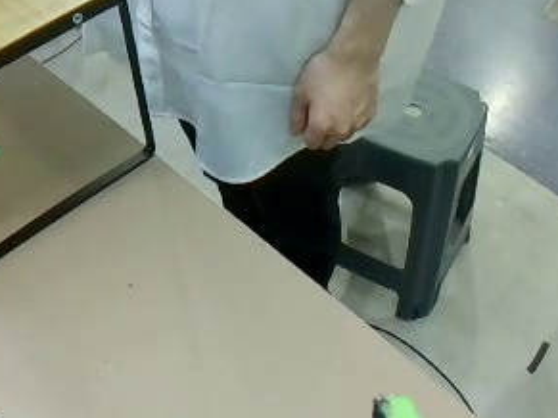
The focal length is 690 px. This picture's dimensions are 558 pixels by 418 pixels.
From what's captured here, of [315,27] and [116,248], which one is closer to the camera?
[116,248]

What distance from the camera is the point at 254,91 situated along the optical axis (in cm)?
70.7

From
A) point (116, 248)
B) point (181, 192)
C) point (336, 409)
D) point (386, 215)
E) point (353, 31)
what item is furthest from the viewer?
point (386, 215)

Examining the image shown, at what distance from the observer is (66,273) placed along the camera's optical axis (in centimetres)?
48.6

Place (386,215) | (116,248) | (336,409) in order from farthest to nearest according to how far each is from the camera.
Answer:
(386,215)
(116,248)
(336,409)

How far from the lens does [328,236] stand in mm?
1033

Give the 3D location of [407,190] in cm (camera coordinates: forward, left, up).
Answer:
(123.0, -23.2, 3.3)

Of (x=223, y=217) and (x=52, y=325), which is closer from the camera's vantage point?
(x=52, y=325)

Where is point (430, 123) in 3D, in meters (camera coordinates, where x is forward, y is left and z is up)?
(1.230, -0.277, 0.153)

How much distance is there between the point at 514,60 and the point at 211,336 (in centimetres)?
176.8

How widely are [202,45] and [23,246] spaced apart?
0.953 feet

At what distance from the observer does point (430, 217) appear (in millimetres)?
1237

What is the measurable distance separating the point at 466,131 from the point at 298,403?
0.896 m

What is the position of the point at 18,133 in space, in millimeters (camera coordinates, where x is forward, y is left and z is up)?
(588, 233, 70)

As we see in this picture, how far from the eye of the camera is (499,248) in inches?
59.88

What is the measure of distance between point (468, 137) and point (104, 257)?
86.9cm

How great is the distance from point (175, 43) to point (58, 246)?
12.07 inches

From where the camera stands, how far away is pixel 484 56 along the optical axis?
6.469 ft

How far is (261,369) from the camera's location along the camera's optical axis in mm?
439

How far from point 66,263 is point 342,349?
8.28 inches

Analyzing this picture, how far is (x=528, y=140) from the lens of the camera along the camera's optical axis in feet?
5.724

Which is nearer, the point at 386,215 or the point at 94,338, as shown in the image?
the point at 94,338

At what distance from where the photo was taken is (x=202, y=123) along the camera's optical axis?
29.82 inches
